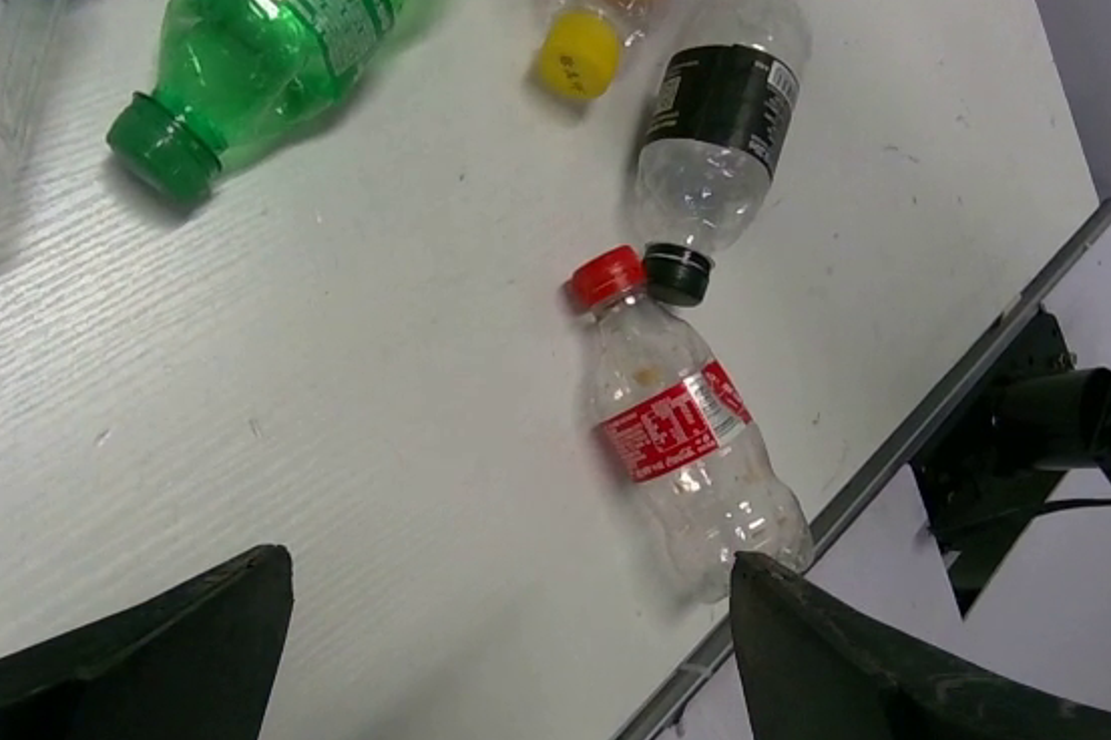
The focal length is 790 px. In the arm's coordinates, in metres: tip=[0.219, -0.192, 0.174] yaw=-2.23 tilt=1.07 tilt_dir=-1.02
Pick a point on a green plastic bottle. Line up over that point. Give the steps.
Green plastic bottle: pixel (258, 61)
Going straight down, the gripper lands at: (283, 551)
Offset right in the image ≈ -0.026 m
Offset up in the image ≈ 0.152 m
Image right, in the arm's axes = (cos(yaw), sin(yaw)) = (cos(-2.23), sin(-2.23)) = (-0.612, -0.790)
Image up, in the arm's axes = (-sin(yaw), cos(yaw)) = (0.790, -0.612)
Move = offset right · image right + offset up · image up = -0.026 · (-0.612, -0.790) + 0.152 · (0.790, -0.612) = (0.136, -0.072) m
New position = tip + move = (0.219, -0.192) + (0.136, -0.072) = (0.355, -0.264) m
Distance to move = √(0.136² + (-0.072)²) = 0.154 m
Already lined up (within 0.02 m)? 0.154 ≥ 0.02, so no
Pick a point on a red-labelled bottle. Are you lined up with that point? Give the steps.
Red-labelled bottle: pixel (678, 427)
Going straight down, the gripper lands at: (283, 551)
Offset right in the image ≈ 0.141 m
Offset up in the image ≈ 0.050 m
Image right, in the arm's axes = (cos(yaw), sin(yaw)) = (cos(-2.23), sin(-2.23)) = (-0.612, -0.790)
Image up, in the arm's axes = (-sin(yaw), cos(yaw)) = (0.790, -0.612)
Move = offset right · image right + offset up · image up = 0.141 · (-0.612, -0.790) + 0.050 · (0.790, -0.612) = (-0.047, -0.142) m
New position = tip + move = (0.219, -0.192) + (-0.047, -0.142) = (0.172, -0.334) m
Distance to move = √((-0.047)² + (-0.142)²) = 0.150 m
Lined up (within 0.02 m)? 0.150 ≥ 0.02, so no
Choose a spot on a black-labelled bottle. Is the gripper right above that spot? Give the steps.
Black-labelled bottle: pixel (732, 85)
Going straight down, the gripper lands at: (283, 551)
Offset right in the image ≈ 0.160 m
Offset up in the image ≈ 0.194 m
Image right, in the arm's axes = (cos(yaw), sin(yaw)) = (cos(-2.23), sin(-2.23)) = (-0.612, -0.790)
Image up, in the arm's axes = (-sin(yaw), cos(yaw)) = (0.790, -0.612)
Move = offset right · image right + offset up · image up = 0.160 · (-0.612, -0.790) + 0.194 · (0.790, -0.612) = (0.055, -0.245) m
New position = tip + move = (0.219, -0.192) + (0.055, -0.245) = (0.274, -0.437) m
Distance to move = √(0.055² + (-0.245)²) = 0.251 m
Lined up (within 0.02 m)? 0.251 ≥ 0.02, so no
